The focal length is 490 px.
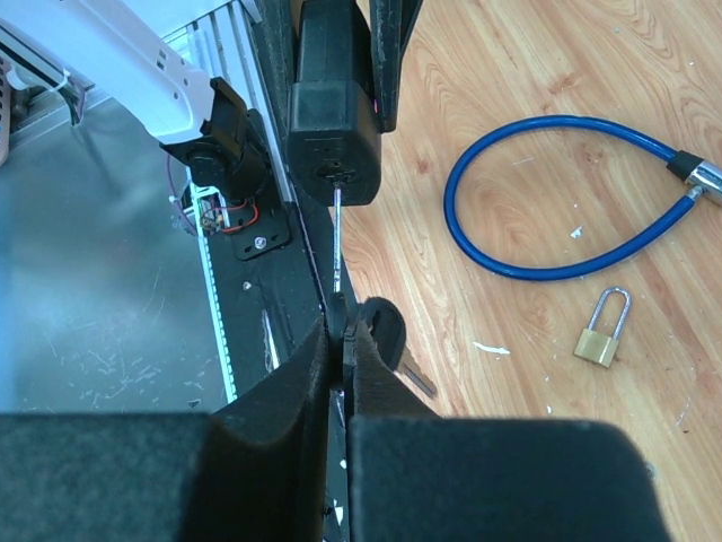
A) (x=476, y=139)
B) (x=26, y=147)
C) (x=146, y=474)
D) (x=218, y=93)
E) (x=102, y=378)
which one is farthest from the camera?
(x=26, y=147)

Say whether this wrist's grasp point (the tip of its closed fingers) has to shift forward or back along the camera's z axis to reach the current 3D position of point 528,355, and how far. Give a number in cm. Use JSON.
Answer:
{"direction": "forward", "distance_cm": 29.3}

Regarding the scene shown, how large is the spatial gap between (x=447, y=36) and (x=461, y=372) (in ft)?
1.281

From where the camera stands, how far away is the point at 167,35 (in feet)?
2.392

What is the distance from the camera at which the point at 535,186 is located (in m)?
0.486

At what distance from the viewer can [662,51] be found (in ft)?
1.592

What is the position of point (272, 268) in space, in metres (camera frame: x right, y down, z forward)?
(-0.100, -0.003, 0.552)

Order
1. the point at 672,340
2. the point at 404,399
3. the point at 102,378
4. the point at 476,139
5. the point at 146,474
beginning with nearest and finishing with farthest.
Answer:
1. the point at 146,474
2. the point at 404,399
3. the point at 672,340
4. the point at 476,139
5. the point at 102,378

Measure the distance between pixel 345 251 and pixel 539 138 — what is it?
0.235m

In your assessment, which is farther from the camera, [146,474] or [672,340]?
[672,340]

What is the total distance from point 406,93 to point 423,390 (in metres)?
0.338

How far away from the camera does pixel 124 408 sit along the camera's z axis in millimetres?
557

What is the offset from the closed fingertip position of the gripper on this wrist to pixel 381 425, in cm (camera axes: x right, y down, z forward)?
(0.7, -0.8, -11.5)

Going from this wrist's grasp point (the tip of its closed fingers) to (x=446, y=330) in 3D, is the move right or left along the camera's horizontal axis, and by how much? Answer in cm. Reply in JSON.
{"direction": "right", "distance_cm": 8.8}

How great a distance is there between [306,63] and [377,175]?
0.130ft

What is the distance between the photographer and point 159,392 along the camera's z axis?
1.802 ft

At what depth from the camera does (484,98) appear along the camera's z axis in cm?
53.3

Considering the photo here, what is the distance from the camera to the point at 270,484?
0.170 ft

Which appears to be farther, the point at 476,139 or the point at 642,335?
the point at 476,139

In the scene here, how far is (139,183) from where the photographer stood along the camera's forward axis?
657mm

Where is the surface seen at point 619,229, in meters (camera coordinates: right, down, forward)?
(0.241, -0.038, 0.449)

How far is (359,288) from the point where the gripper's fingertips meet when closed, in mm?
365

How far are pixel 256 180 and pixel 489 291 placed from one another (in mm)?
288

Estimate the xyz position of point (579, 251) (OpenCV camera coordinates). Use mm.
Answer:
(206, -19, 455)

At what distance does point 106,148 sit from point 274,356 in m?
0.426

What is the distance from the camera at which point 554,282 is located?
454mm
